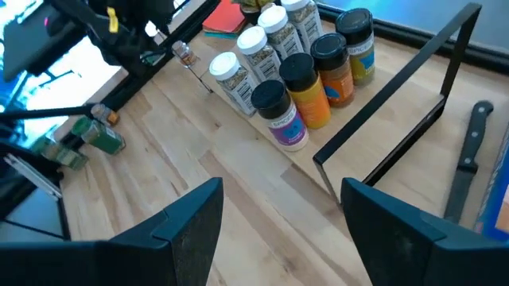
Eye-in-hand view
Query: How far off is the shelved jars at (290,72) from the fingertips in each gripper direction?
Result: Approximately 2.6cm to the right, 2.8cm up and 22.2cm forward.
